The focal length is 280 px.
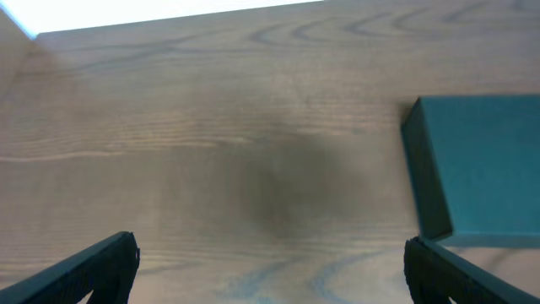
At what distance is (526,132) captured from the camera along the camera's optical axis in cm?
32.8

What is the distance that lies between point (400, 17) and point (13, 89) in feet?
2.649

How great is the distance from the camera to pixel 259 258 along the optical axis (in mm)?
366

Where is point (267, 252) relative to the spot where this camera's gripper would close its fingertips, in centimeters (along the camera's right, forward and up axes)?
(-0.4, 27.4, -10.2)

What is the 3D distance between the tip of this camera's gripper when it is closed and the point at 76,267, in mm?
55

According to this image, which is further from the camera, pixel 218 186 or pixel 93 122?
pixel 93 122

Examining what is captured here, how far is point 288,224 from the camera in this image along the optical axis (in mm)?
384

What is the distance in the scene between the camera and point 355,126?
17.60 inches

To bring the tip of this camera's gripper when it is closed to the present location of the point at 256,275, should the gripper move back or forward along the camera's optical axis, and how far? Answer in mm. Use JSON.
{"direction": "forward", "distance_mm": 262}

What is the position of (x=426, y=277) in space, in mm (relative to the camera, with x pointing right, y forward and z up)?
(47, 82, -38)

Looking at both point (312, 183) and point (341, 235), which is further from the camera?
point (312, 183)

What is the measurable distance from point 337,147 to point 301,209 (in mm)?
116

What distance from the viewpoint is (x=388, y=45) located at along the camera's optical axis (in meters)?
0.521

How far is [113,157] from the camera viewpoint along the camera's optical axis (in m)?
0.459

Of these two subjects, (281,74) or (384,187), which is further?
(281,74)

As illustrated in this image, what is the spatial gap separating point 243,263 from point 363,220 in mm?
173

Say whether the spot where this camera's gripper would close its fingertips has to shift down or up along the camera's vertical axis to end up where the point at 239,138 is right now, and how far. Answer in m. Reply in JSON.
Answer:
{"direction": "up", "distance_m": 0.058}

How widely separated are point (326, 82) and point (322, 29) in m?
0.140

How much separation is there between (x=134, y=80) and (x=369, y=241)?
509mm

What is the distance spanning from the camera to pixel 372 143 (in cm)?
43.1

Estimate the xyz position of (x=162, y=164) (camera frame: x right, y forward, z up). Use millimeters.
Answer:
(-178, 445, -19)

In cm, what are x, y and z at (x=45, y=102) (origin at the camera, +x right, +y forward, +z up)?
(-44.4, 53.3, 9.8)

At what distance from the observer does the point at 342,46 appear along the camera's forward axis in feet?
1.739

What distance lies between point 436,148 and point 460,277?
11.84 inches

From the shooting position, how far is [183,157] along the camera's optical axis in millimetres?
448
